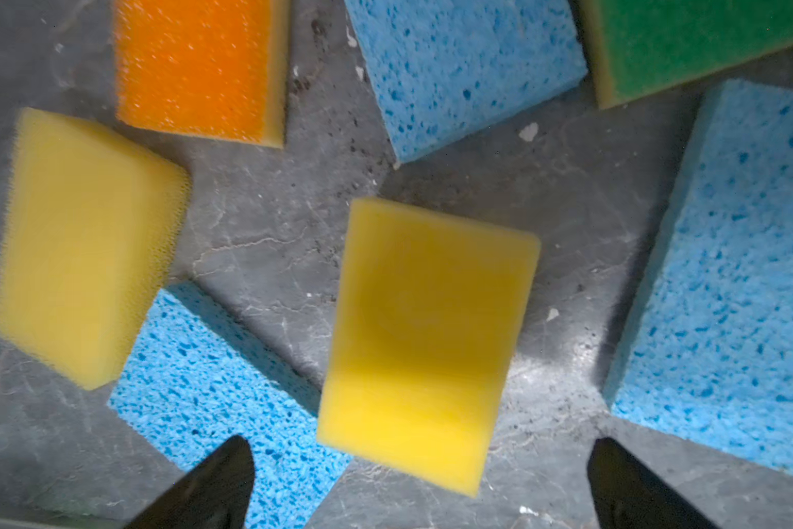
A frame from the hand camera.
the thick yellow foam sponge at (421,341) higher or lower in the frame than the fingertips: Higher.
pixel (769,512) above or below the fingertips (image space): Below.
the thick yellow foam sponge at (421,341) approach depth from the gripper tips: 1.6 inches.
